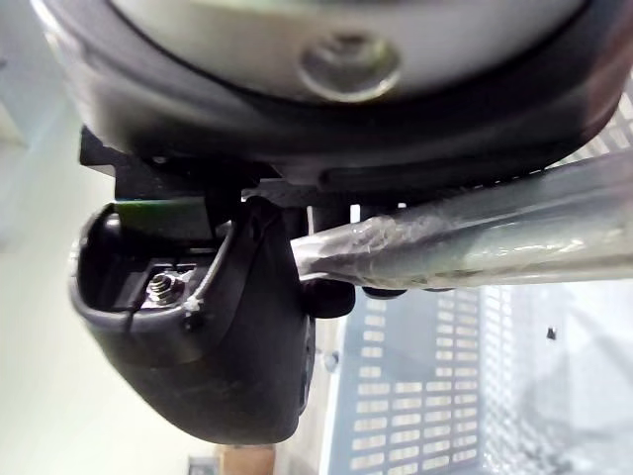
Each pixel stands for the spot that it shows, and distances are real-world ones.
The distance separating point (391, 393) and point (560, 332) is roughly 16.6 cm.
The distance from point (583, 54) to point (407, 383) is 27.1 cm.
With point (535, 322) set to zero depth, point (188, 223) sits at -22.7 cm.
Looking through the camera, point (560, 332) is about 27.2 cm away.
